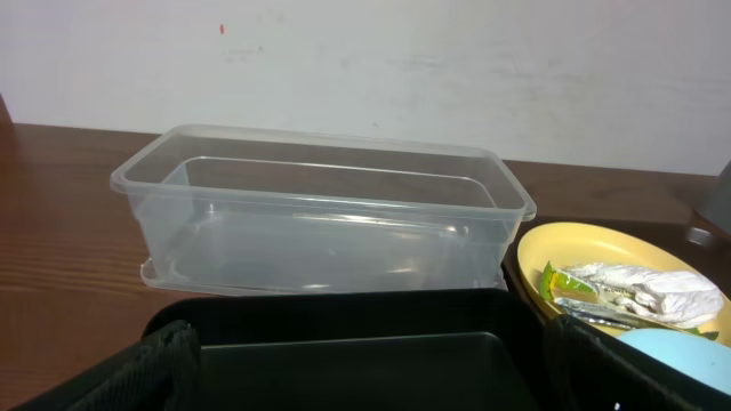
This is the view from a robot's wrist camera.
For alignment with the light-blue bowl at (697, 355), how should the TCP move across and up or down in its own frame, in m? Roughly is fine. Go 0.22m to the right and 0.13m down.
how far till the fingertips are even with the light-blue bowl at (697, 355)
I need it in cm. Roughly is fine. It's 11cm.
